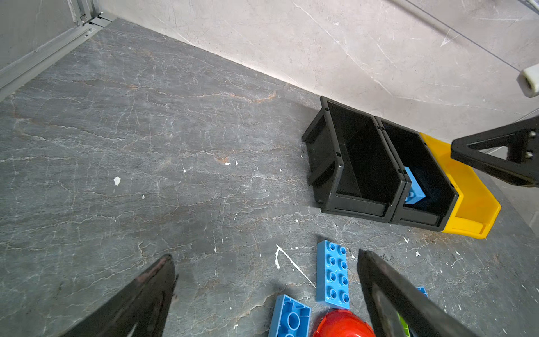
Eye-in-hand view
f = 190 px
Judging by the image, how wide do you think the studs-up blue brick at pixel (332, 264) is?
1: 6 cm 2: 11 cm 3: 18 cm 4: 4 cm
4
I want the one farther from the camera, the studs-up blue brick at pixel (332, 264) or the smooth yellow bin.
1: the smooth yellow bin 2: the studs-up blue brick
1
